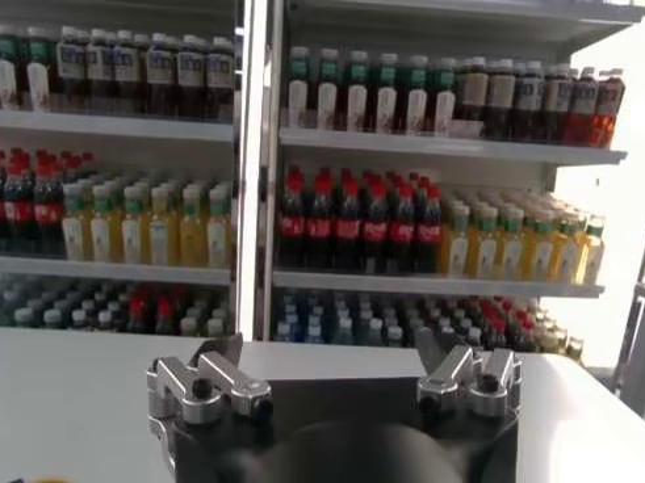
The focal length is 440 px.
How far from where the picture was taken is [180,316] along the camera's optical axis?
1186 millimetres

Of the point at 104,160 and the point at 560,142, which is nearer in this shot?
the point at 560,142

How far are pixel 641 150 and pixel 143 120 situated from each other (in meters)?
1.67

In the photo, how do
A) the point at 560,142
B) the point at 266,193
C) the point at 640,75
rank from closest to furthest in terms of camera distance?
the point at 266,193
the point at 560,142
the point at 640,75

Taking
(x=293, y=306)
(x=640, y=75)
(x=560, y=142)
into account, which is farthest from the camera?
(x=640, y=75)

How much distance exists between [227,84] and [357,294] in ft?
2.33

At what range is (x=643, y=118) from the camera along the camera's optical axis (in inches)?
60.77

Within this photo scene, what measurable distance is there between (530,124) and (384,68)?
15.71 inches

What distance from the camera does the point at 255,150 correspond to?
95.1 cm

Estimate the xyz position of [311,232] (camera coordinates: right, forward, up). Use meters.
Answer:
(-0.027, 1.113, 0.021)

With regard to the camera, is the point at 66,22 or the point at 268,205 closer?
the point at 268,205

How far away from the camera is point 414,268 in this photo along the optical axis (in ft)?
3.80

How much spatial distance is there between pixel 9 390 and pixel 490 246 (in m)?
1.03

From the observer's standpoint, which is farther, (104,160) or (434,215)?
(104,160)

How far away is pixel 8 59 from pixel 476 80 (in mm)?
1128

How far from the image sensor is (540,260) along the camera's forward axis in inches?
44.87

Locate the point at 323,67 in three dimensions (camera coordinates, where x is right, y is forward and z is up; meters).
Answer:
(0.003, 1.073, 0.427)

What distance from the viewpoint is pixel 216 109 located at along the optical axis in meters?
1.08

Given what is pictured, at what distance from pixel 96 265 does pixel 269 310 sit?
0.45 meters

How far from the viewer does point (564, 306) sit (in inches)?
56.74

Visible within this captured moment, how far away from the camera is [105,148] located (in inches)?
54.39

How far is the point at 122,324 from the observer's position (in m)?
1.15

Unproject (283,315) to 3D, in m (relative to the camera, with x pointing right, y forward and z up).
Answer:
(-0.115, 1.269, -0.217)
